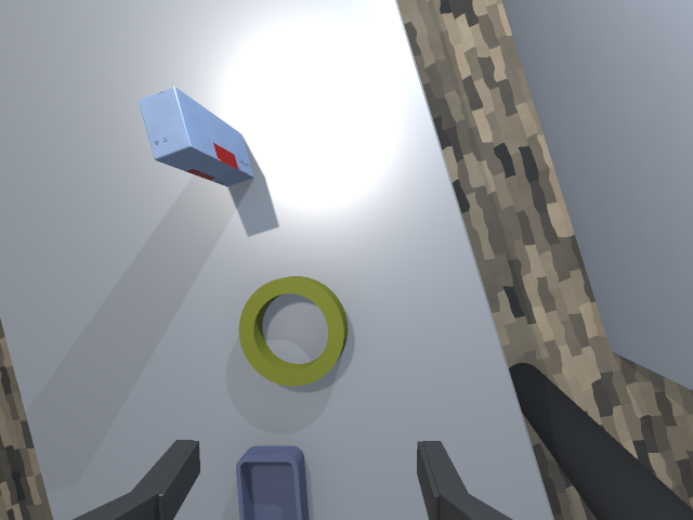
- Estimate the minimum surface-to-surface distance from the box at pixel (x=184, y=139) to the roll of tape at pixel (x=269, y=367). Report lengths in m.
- ~0.110 m
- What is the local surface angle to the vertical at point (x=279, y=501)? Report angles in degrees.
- ~90 degrees
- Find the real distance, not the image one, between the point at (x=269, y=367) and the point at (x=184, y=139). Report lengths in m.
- ~0.227 m
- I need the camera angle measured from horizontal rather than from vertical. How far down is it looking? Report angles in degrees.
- ~81 degrees
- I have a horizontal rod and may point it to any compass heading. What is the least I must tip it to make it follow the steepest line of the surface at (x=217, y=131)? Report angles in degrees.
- ~90 degrees
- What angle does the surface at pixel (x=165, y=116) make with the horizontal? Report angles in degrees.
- ~0 degrees
